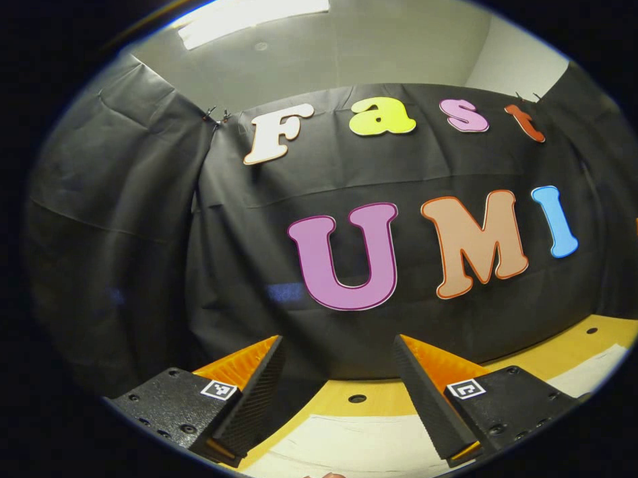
Query: Would point (287, 382) be farther from the viewpoint than point (244, 375)?
a: No
b: Yes
Result: b
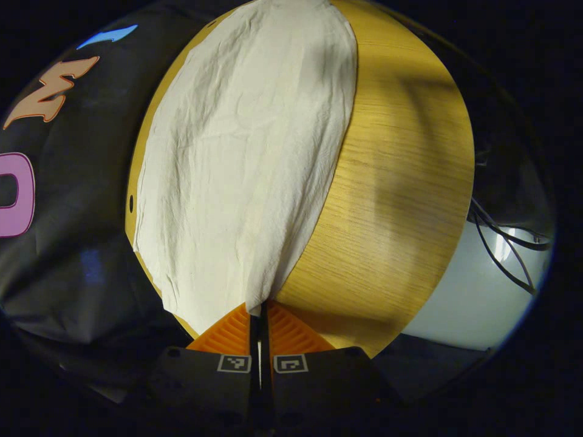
Query: Would point (305, 197) be farther from the viewpoint than point (234, 128)?
a: Yes
b: No
Result: b
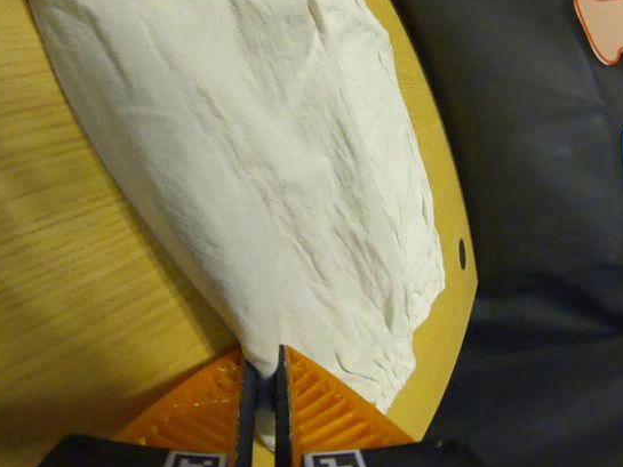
Query: Would point (490, 302) be farther from the viewpoint than point (53, 248)?
a: Yes
b: No
Result: a
